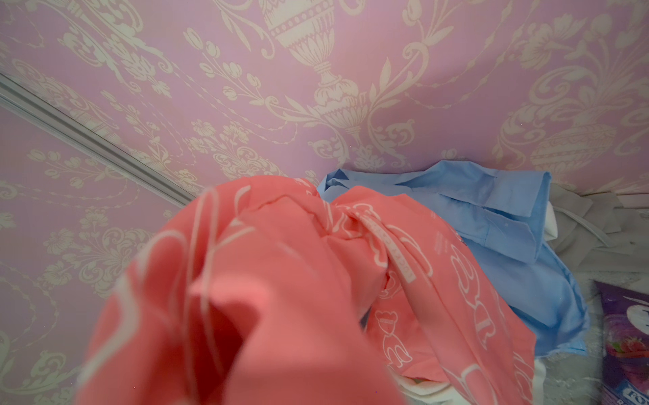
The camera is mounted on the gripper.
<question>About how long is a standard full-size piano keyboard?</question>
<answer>About 1.2 metres</answer>
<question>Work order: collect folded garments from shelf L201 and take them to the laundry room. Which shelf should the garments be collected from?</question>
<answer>Shelf L201</answer>
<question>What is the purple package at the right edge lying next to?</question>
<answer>It is lying next to the pile of fabric, to the right of the blue cloth.</answer>
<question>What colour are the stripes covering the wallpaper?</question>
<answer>The wallpaper has no covering of stripes; it has a pale floral and scroll pattern.</answer>
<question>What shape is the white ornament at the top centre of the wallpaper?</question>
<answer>It is shaped like an urn or vase that narrows towards its base.</answer>
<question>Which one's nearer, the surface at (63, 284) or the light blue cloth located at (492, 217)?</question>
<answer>The light blue cloth located at (492, 217).</answer>
